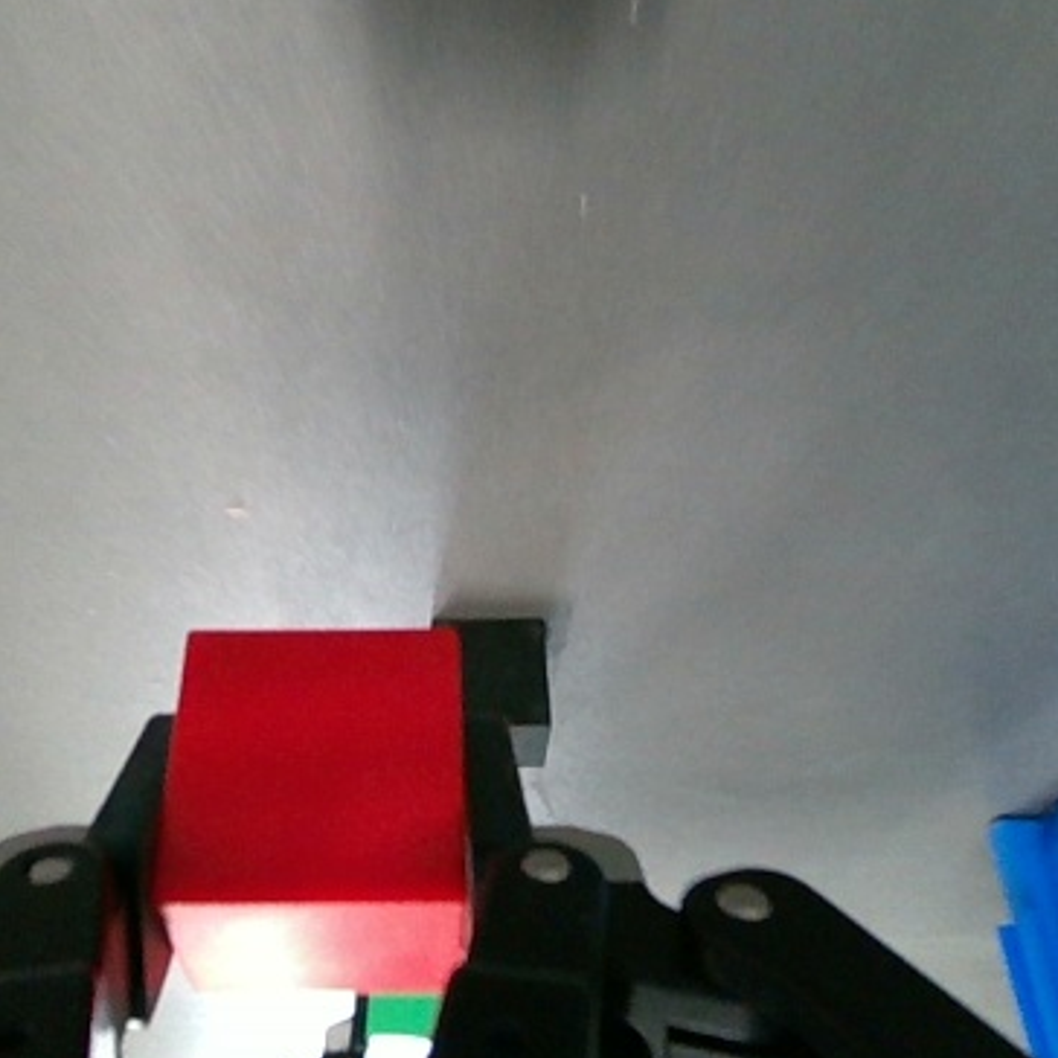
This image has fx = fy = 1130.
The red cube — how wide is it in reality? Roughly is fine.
3 cm
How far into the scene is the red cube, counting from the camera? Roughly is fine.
12 cm
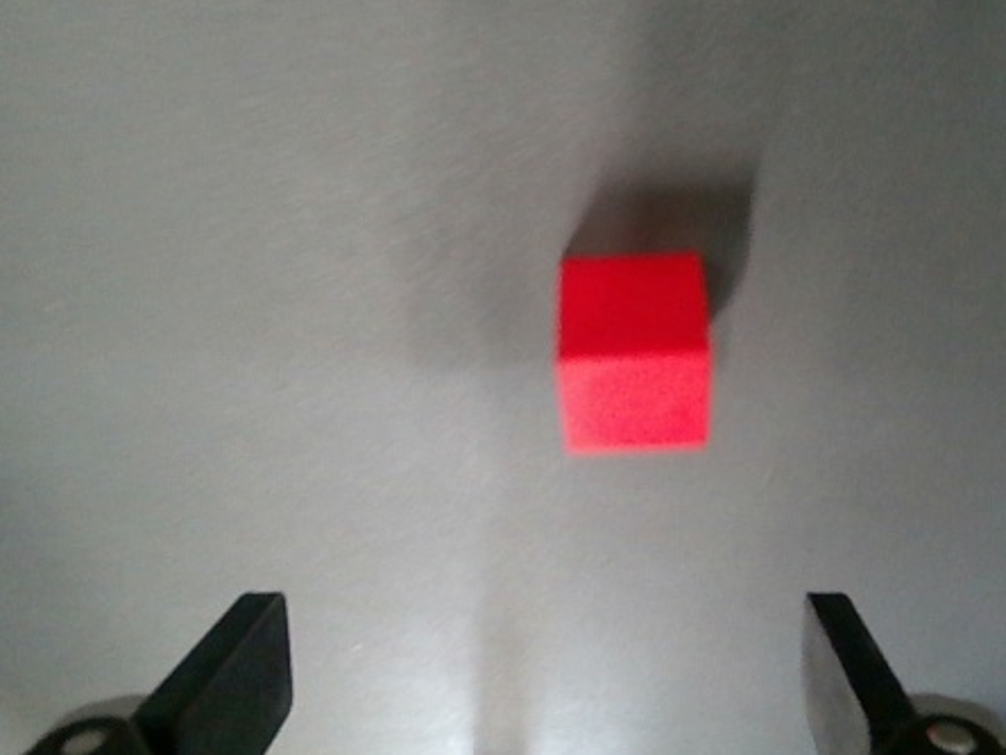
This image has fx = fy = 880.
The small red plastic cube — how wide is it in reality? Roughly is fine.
3 cm
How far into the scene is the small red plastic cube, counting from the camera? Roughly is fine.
20 cm
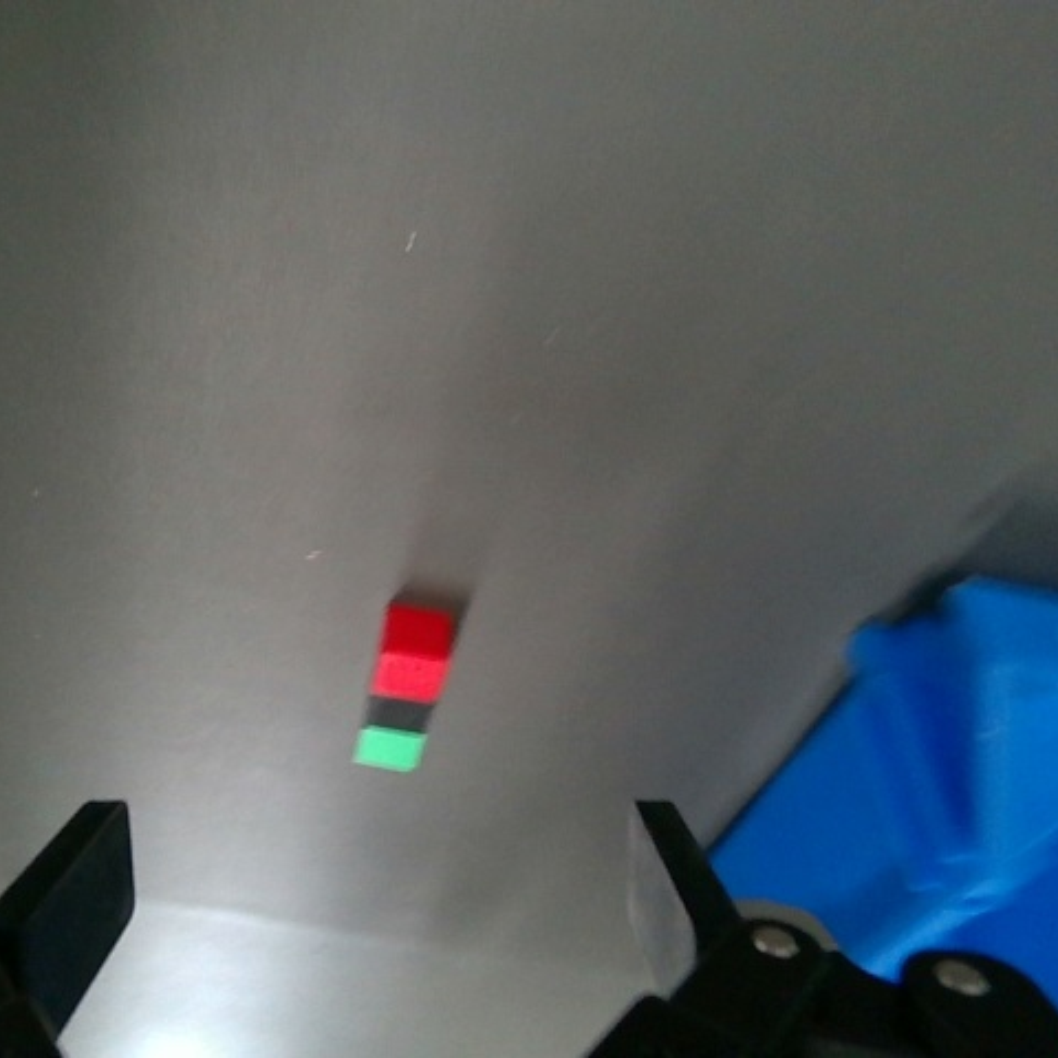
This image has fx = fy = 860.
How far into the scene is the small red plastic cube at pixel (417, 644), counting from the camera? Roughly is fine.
45 cm
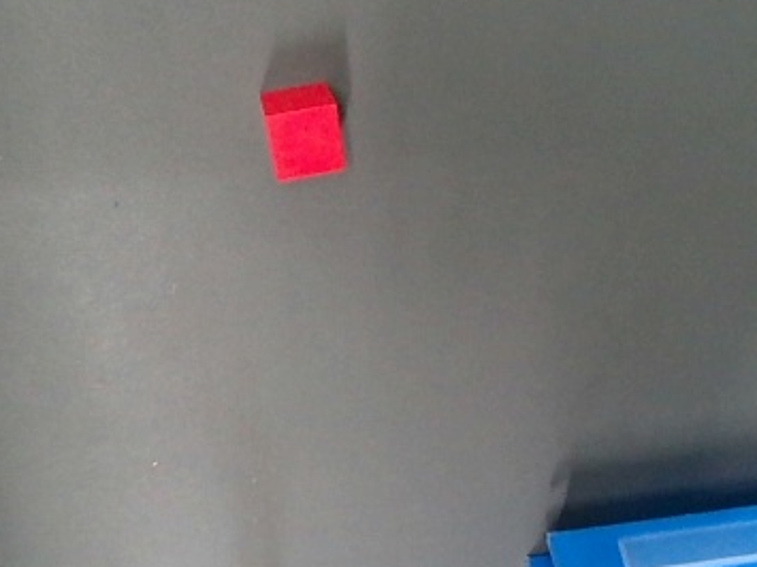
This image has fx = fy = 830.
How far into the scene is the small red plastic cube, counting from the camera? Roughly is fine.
40 cm
